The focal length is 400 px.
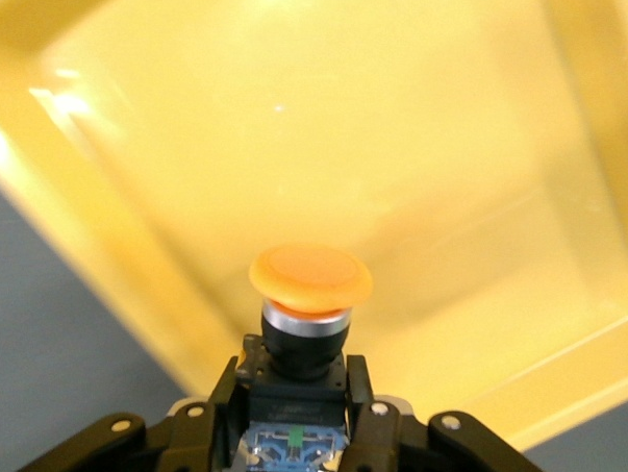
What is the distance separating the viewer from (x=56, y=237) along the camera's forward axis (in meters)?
0.173

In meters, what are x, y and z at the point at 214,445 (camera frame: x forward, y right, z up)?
(0.099, -0.025, -0.052)

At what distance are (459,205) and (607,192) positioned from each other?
0.271 feet

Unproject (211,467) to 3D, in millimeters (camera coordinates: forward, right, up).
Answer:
(90, -23, -53)

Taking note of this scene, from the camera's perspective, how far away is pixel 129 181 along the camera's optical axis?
19.6 centimetres

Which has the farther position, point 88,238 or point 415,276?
point 415,276

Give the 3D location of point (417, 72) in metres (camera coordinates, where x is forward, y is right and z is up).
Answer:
(0.190, 0.049, 0.077)

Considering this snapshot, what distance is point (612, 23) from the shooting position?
178 millimetres

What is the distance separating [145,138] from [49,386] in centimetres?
15.6

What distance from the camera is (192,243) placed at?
0.208 m

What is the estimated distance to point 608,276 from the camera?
23.1 cm

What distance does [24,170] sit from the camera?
0.163 m

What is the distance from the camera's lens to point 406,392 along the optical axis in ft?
0.806

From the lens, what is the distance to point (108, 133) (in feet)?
0.618

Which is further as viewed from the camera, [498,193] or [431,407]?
[431,407]

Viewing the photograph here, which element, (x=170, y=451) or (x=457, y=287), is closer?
(x=170, y=451)

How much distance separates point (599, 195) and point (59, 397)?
1.064ft

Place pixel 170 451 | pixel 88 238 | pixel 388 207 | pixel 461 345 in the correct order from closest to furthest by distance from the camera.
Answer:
pixel 170 451, pixel 88 238, pixel 388 207, pixel 461 345

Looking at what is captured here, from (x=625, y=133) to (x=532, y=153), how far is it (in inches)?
1.78

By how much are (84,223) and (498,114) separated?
0.200 m

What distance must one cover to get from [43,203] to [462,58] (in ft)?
0.650

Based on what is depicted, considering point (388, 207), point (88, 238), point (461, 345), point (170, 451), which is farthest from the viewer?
point (461, 345)

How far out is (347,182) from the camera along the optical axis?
0.669 feet
